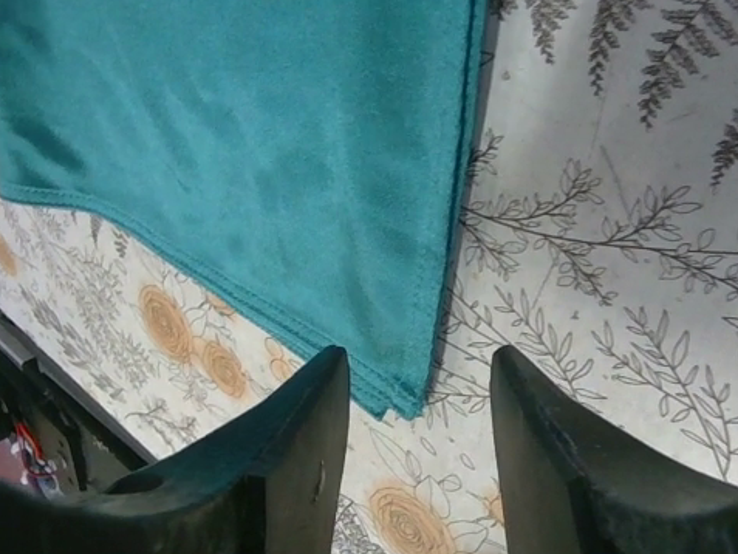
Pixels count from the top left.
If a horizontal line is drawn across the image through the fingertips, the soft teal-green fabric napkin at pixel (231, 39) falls above it.
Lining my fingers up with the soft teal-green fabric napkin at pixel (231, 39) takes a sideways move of 5.7 cm to the left.
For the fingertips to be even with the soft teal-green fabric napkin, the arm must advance 10.1 cm.
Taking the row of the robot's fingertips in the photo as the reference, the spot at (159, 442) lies below it.
